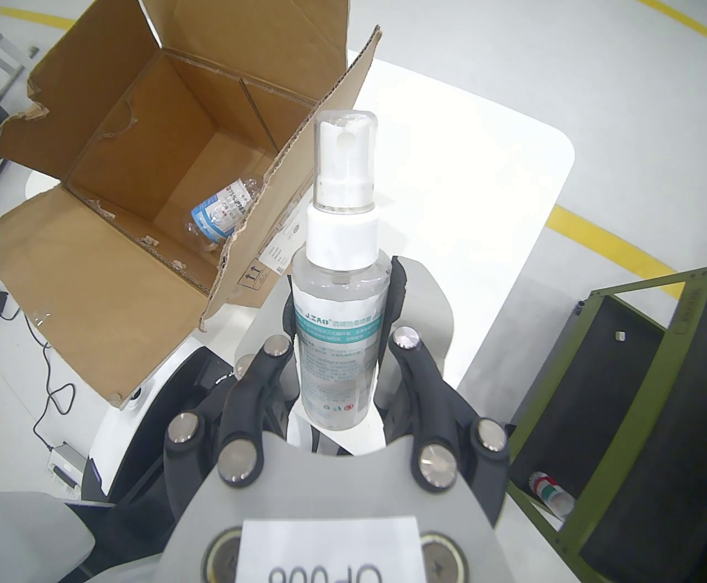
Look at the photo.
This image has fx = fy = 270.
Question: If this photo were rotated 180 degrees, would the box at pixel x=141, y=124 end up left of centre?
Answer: no

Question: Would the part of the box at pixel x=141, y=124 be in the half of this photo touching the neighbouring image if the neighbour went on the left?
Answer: yes

